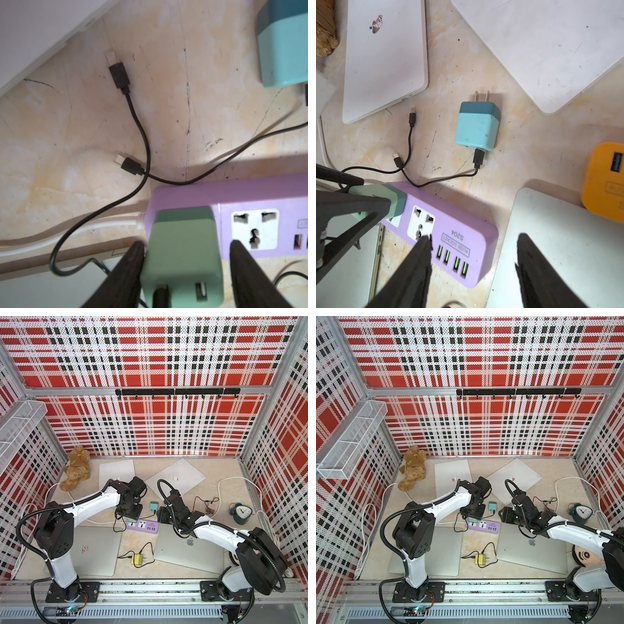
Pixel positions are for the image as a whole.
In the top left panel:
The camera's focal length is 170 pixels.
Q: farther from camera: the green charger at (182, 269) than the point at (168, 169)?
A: no
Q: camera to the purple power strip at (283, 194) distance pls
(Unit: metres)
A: Around 0.11 metres.
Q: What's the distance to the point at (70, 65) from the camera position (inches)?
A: It's 5 inches away.
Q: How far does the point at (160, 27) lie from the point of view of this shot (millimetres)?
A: Roughly 118 millimetres.
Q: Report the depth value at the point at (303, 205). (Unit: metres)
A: I'd say 0.10 metres.
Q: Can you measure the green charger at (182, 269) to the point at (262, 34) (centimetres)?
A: I get 13 centimetres.
